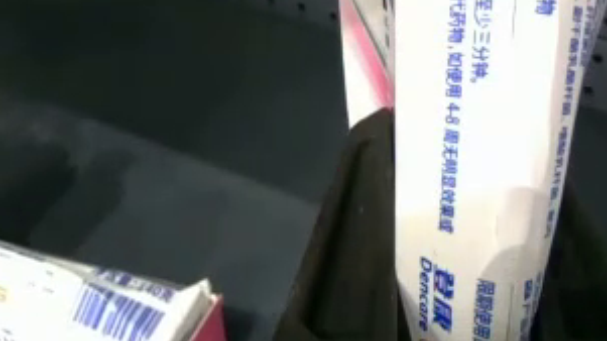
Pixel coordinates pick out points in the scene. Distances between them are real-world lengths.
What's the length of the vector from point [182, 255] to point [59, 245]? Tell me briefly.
6.9 centimetres or so.
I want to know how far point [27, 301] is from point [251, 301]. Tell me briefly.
Just about 10.1 centimetres.
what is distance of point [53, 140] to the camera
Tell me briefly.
Around 42.8 centimetres.
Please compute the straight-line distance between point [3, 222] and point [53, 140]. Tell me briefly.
Roughly 6.1 centimetres.
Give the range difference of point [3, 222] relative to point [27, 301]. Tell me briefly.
Roughly 13.0 centimetres farther from the camera.
